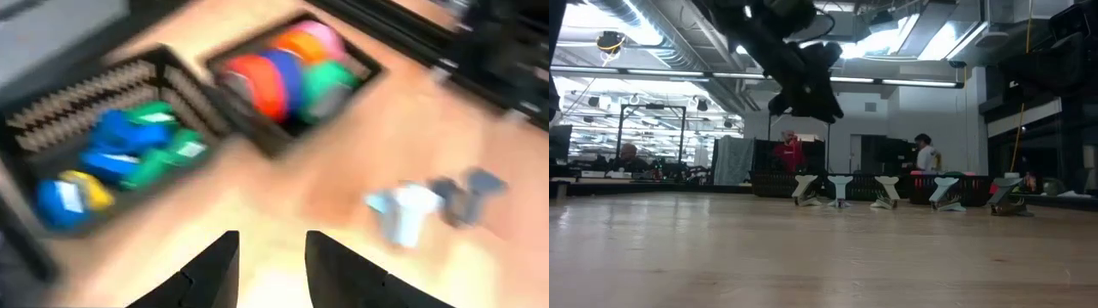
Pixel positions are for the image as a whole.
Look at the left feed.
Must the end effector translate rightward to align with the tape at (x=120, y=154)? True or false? false
